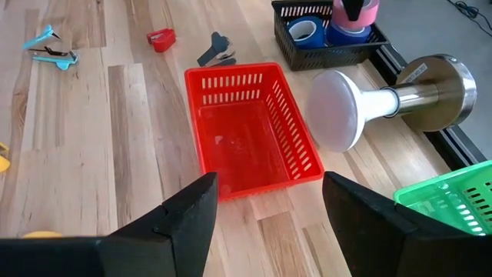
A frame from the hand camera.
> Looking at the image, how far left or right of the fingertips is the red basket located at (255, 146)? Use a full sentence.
The arm's lateral step to align the jaws with the red basket located at (255, 146) is 0.006 meters left.
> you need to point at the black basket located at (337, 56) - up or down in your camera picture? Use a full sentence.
In this camera frame, the fingers aim at the black basket located at (337, 56) once they move up.
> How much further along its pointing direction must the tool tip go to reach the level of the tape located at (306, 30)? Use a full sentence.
The remaining forward travel before the fingers are even with the tape located at (306, 30) is 0.328 meters.
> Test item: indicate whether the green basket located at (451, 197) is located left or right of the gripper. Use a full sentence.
Horizontally, the green basket located at (451, 197) is offset from the gripper to the right.
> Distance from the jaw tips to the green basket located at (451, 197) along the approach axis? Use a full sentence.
The along-axis distance from the fingertips to the green basket located at (451, 197) works out to 0.164 meters.
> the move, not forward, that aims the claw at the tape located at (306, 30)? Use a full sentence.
The lateral and vertical move bringing the gripper in line with the tape located at (306, 30) is 0.075 meters right and 0.077 meters up.
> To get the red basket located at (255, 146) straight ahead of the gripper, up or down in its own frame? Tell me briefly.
It's down.
